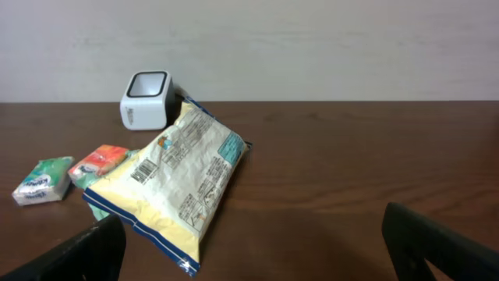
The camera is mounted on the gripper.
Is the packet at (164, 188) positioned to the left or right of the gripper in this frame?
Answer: left
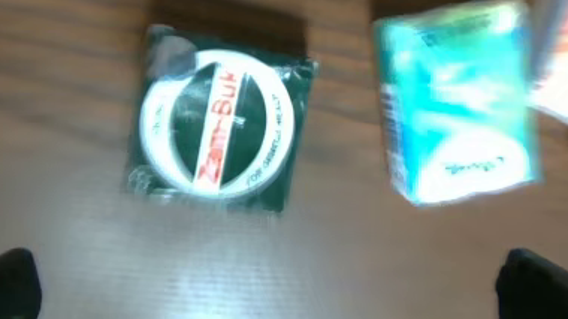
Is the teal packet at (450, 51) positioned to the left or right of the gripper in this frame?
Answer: right
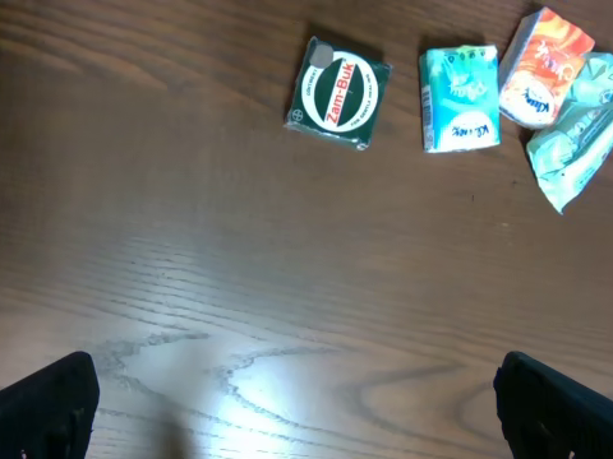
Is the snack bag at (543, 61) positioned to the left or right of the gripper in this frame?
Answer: right
